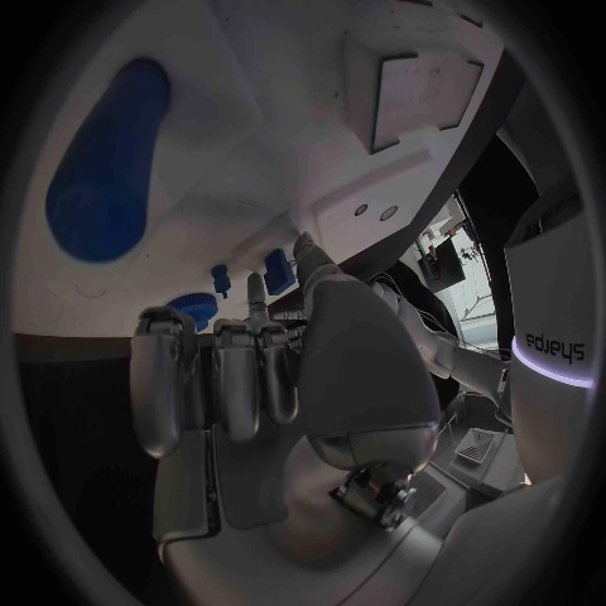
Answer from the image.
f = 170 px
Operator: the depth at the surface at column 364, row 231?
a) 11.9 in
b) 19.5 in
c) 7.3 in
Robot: c) 7.3 in
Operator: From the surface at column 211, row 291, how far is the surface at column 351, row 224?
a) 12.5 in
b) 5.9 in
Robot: b) 5.9 in
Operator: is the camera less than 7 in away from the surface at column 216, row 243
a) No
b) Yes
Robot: b) Yes
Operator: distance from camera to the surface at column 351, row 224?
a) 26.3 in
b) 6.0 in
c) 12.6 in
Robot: b) 6.0 in
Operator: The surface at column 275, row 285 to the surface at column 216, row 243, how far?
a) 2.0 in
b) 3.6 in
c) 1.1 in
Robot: a) 2.0 in
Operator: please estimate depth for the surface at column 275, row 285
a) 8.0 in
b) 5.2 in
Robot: b) 5.2 in
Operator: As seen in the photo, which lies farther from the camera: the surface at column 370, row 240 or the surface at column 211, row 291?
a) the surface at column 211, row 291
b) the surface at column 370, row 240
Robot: b) the surface at column 370, row 240
